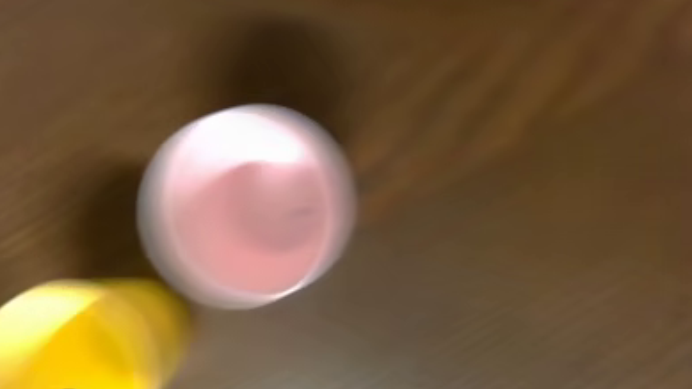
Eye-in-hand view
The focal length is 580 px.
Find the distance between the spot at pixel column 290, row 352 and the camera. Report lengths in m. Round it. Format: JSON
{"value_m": 0.30}

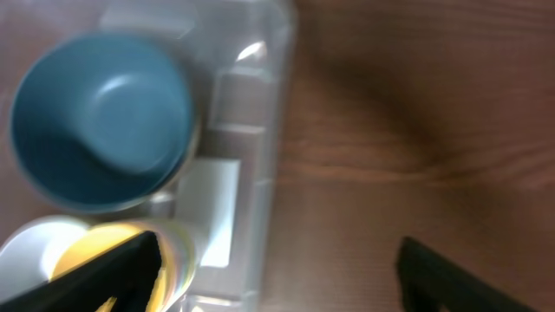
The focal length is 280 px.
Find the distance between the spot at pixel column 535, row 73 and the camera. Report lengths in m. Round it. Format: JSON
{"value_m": 0.35}

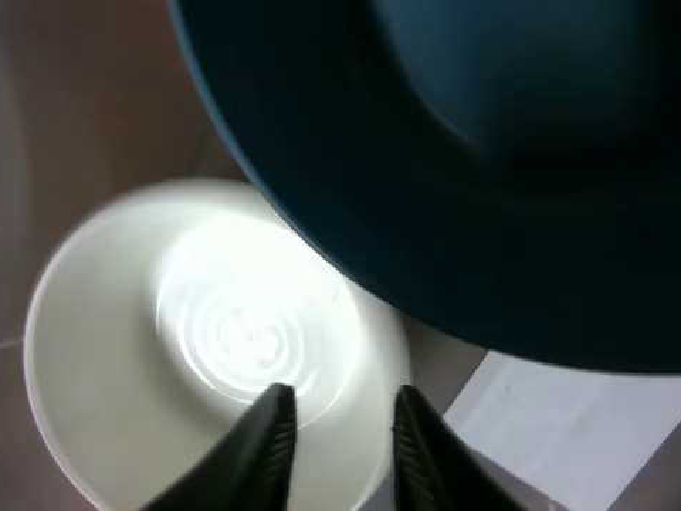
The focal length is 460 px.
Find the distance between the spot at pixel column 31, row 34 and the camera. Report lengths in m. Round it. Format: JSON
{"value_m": 0.19}

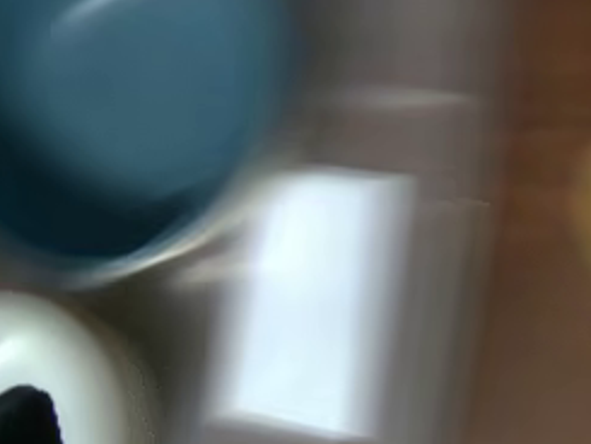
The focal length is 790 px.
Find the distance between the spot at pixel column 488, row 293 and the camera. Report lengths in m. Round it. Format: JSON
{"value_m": 0.36}

